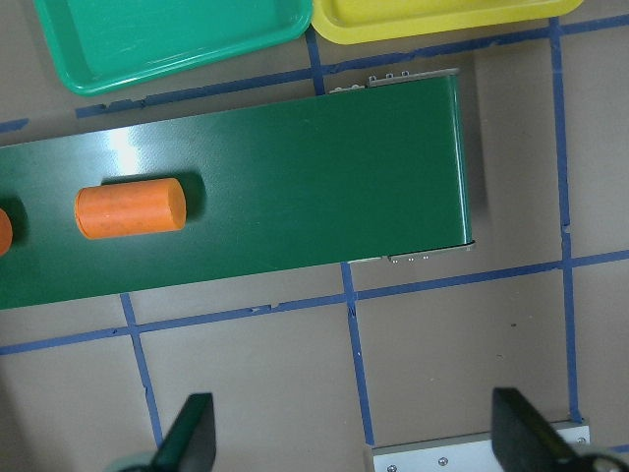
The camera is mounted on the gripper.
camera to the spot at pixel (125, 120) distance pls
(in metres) 0.467 m
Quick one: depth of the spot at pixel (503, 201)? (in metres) 0.478 m
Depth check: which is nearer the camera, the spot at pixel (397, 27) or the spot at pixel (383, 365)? the spot at pixel (397, 27)
